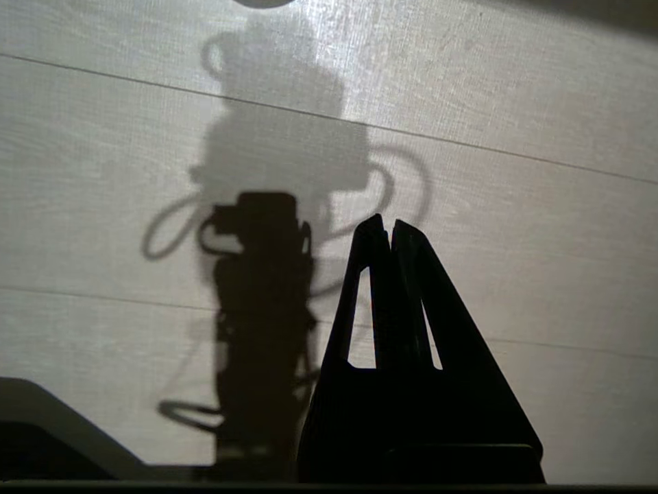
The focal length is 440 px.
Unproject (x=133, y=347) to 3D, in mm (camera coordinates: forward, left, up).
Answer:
(435, 187, -96)

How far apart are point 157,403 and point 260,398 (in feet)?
0.337

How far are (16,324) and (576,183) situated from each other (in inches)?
21.42

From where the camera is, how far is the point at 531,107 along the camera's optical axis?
391 mm

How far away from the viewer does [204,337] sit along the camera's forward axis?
43.8cm

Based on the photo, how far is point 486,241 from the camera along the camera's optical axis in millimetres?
429

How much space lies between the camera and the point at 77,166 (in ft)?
1.237

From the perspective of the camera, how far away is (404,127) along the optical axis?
38.8cm

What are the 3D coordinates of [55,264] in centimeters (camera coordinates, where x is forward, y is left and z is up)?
(40.3, 24.1, -1.5)

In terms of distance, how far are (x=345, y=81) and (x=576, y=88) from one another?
0.698 feet

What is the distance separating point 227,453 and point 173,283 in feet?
0.671

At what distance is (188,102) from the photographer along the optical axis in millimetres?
367

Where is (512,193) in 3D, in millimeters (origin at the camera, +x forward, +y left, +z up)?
(415, -177, 52)

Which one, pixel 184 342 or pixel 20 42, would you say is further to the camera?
pixel 184 342

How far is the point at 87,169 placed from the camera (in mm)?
378

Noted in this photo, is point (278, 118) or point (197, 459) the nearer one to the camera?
point (278, 118)

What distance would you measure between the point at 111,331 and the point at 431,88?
1.211ft

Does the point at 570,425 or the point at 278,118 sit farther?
the point at 570,425

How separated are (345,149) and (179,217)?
0.158m

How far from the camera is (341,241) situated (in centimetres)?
41.8

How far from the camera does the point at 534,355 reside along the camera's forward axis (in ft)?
1.567
